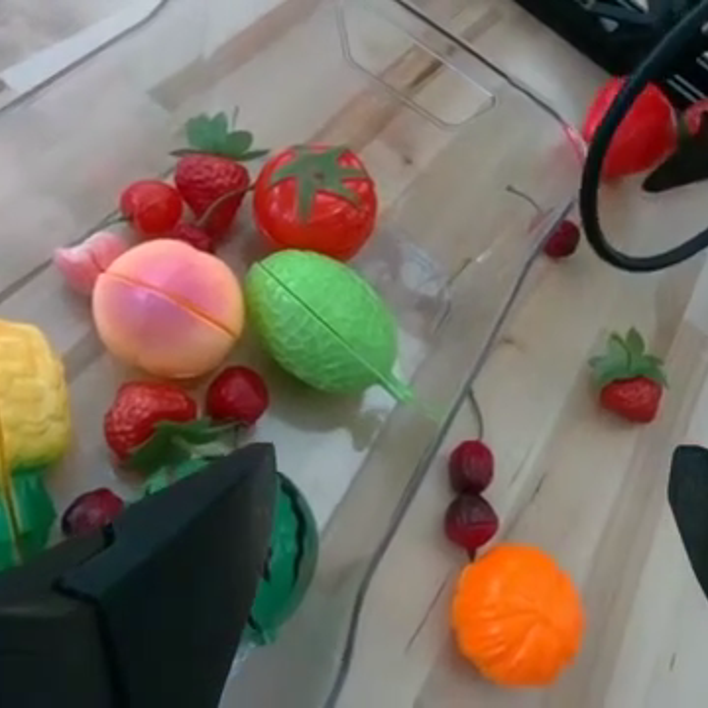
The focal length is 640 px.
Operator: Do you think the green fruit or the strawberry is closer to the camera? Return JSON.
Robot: {"value": "green fruit"}
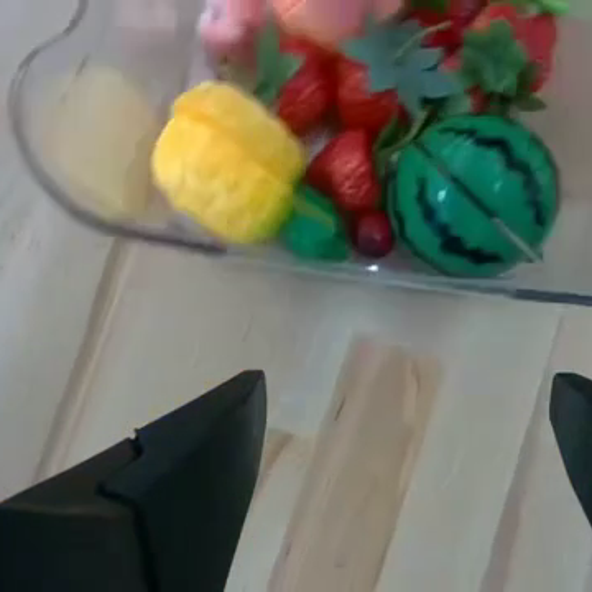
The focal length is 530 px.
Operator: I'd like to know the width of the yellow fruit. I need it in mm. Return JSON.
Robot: {"value_mm": 49}
